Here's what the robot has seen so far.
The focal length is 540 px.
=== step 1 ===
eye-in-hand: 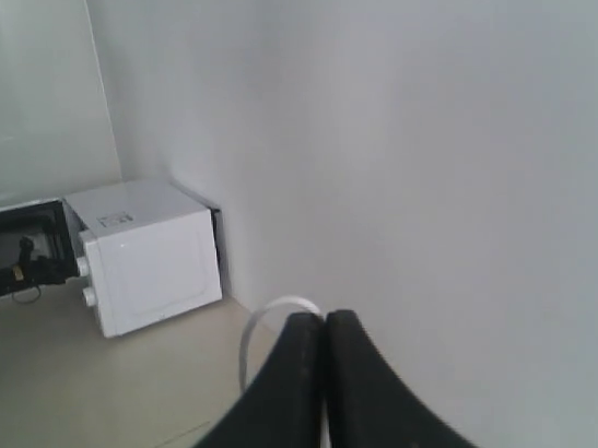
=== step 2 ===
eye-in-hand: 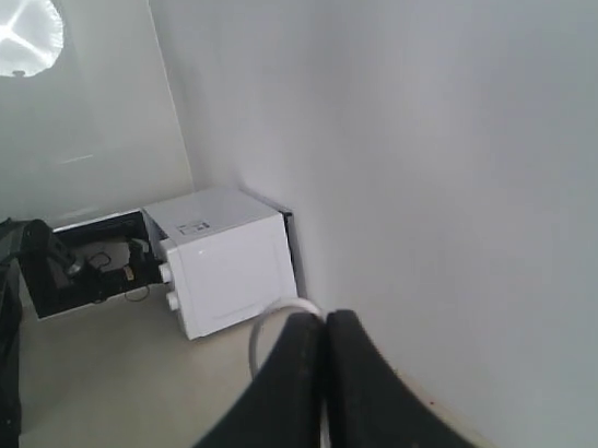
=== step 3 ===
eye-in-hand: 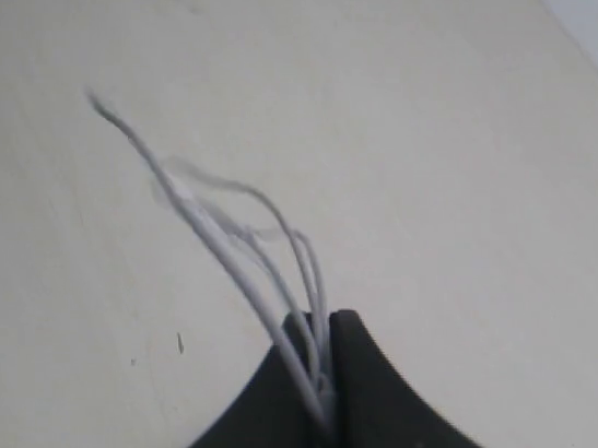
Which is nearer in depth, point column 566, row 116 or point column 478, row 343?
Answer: Point column 478, row 343.
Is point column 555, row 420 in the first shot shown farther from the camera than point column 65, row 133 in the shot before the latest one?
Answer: No.
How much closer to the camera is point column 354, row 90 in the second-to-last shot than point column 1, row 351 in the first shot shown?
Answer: 386 millimetres.
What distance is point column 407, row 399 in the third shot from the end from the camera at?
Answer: About 82 millimetres.
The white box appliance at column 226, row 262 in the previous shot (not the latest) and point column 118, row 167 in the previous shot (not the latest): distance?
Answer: About 940 millimetres.
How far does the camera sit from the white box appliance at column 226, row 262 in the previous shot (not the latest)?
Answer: About 1310 millimetres.
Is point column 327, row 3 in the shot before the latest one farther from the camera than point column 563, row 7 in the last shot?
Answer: Yes.
